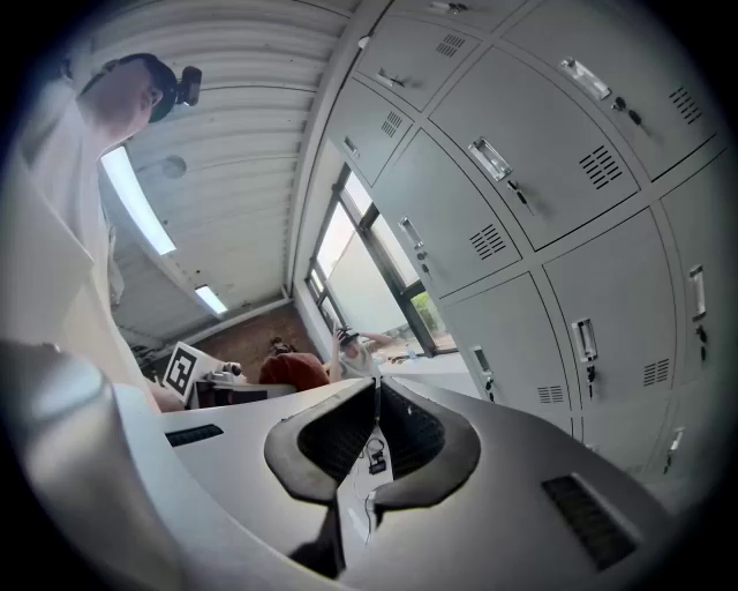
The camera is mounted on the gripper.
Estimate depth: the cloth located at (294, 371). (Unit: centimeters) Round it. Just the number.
18
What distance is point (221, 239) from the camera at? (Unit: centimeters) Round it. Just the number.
181
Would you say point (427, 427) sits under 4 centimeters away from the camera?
no
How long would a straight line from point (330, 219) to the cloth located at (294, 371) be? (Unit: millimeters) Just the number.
2334
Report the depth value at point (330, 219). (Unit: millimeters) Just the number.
2211
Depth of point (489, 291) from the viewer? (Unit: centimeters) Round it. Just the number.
36
